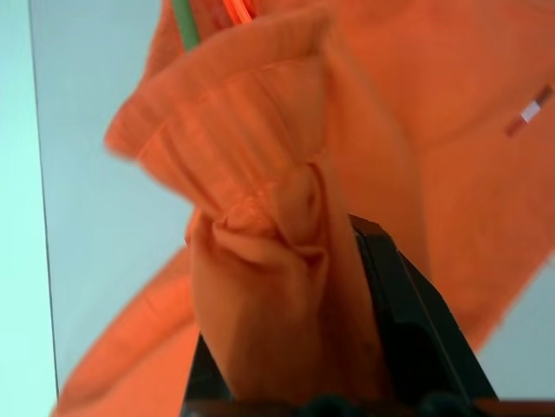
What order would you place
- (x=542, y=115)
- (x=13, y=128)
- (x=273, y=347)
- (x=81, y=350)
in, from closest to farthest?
(x=273, y=347), (x=542, y=115), (x=81, y=350), (x=13, y=128)

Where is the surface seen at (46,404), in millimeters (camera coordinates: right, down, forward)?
(-176, 149, 258)

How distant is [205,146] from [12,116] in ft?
1.446

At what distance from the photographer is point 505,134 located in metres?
0.201

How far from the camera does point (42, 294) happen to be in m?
0.292

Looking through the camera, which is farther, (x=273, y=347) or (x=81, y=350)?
(x=81, y=350)

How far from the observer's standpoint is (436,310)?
0.065 m

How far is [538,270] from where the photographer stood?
172mm

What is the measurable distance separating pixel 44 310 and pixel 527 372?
341 mm

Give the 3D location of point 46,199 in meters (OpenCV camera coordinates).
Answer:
(-0.221, -0.010, 0.324)

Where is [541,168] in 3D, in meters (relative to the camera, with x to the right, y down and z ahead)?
(0.147, -0.023, 0.186)

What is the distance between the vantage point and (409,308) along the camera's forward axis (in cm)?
6.3

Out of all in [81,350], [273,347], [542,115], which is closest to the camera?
[273,347]

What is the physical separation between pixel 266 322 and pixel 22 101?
1.499 feet

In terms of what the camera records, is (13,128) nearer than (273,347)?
No

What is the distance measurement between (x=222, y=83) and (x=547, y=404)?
8.0cm

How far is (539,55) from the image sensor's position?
0.206m

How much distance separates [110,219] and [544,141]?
311 millimetres

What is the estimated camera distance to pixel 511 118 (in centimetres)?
20.3

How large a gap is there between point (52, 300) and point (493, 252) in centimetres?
32.9

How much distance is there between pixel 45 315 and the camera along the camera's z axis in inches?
11.19

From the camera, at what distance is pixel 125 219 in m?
0.280

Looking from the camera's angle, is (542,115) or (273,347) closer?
(273,347)
